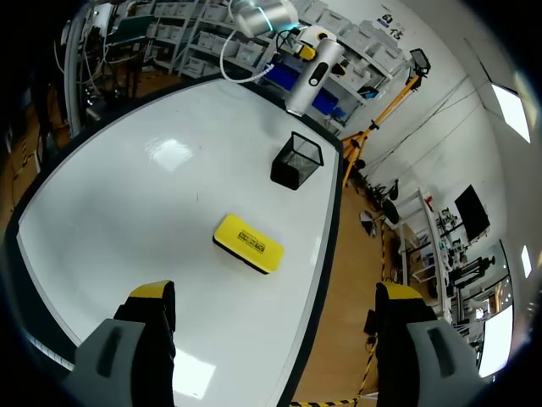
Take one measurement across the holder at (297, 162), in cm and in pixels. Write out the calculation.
Physical span: about 12.2 cm
Edges: (283, 185), (312, 141)
Span in the image = sqrt((312 - 283)^2 + (185 - 141)^2) = 53 px
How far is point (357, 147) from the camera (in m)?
1.60
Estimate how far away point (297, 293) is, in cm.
28.6
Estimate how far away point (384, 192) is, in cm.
249.5
